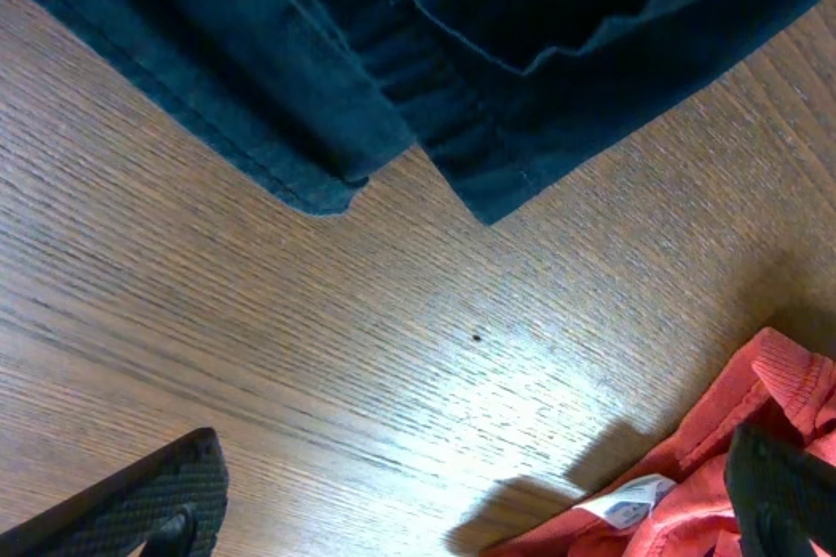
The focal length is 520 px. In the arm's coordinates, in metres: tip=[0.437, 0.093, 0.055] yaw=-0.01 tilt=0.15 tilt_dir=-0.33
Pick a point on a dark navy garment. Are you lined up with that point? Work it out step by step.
Dark navy garment: pixel (316, 75)
Going straight down, the gripper lands at: (445, 281)
Gap right in the image ≈ -0.025 m
Gap up in the image ≈ 0.061 m
Image right, in the arm's axes = (cos(yaw), sin(yaw)) = (cos(-0.01), sin(-0.01)) = (1.000, -0.010)
Image up, in the arm's axes = (-sin(yaw), cos(yaw)) = (0.010, 1.000)
Move = gap right × image right + gap up × image up = -0.025 × (1.000, -0.010) + 0.061 × (0.010, 1.000) = (-0.024, 0.061) m
New position = tip + move = (0.437, 0.093) + (-0.024, 0.061) = (0.413, 0.154) m
Distance to move = √((-0.024)² + 0.061²) = 0.066 m
Lined up (within 0.02 m)? 0.066 ≥ 0.02, so no
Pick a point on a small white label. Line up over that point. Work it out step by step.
Small white label: pixel (623, 508)
Going straight down, the gripper lands at: (445, 281)
Gap right in the image ≈ 0.068 m
Gap up in the image ≈ -0.104 m
Image right, in the arm's axes = (cos(yaw), sin(yaw)) = (cos(-0.01), sin(-0.01)) = (1.000, -0.010)
Image up, in the arm's axes = (-sin(yaw), cos(yaw)) = (0.010, 1.000)
Move = gap right × image right + gap up × image up = 0.068 × (1.000, -0.010) + (-0.104) × (0.010, 1.000) = (0.067, -0.105) m
New position = tip + move = (0.437, 0.093) + (0.067, -0.105) = (0.504, -0.012) m
Distance to move = √(0.067² + (-0.105)²) = 0.125 m
Lined up before the move (within 0.02 m)? 0.125 ≥ 0.02, so no
